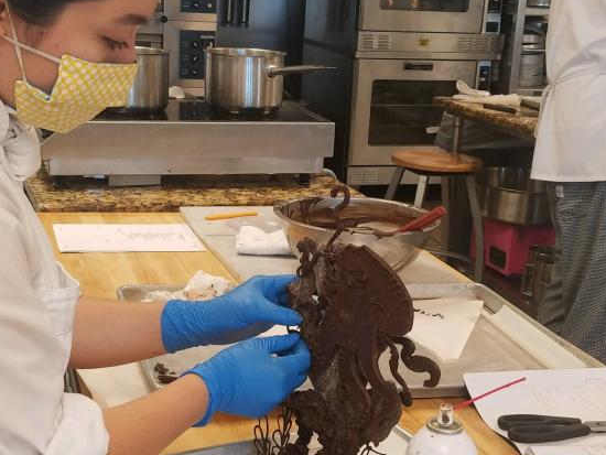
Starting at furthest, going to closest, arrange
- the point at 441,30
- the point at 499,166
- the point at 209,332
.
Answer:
the point at 441,30, the point at 499,166, the point at 209,332

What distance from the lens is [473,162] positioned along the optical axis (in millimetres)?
4268

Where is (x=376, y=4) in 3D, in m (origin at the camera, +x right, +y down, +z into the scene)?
(0.43, -1.29, 5.46)

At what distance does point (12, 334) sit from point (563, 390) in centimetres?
94

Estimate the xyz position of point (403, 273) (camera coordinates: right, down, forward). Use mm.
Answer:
(208, 95, 1949)

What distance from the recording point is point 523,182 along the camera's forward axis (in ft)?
14.7

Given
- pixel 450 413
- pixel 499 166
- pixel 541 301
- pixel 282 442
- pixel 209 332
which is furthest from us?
pixel 499 166

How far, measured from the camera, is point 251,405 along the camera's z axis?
1.19 metres

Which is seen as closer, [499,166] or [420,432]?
[420,432]

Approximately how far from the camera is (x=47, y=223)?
7.79 ft

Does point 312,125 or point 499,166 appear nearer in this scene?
point 312,125

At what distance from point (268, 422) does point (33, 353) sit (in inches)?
17.9

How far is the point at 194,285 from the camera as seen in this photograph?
177 cm

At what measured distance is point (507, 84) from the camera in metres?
5.80

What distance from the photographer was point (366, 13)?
17.9 ft

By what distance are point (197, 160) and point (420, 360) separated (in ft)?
5.59

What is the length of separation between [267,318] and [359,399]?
0.92 feet

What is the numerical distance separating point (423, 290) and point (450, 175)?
101 inches

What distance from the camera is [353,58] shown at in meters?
5.53

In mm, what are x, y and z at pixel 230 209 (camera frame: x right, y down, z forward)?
(-192, -47, 2516)

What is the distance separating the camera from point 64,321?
1.24 meters

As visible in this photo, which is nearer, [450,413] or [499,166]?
[450,413]

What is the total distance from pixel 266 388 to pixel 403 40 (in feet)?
15.2
